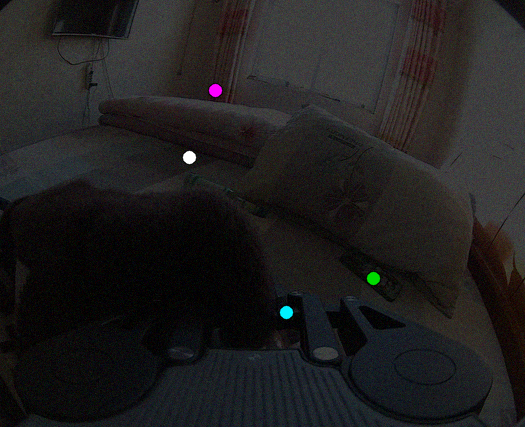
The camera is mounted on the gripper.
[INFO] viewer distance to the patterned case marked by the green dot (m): 0.47
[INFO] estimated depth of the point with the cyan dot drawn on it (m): 0.09
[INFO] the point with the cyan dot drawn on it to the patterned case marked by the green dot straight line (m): 0.46
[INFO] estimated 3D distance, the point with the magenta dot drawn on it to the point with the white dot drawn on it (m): 1.95
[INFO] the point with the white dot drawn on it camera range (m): 0.88
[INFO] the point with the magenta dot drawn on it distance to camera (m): 2.38
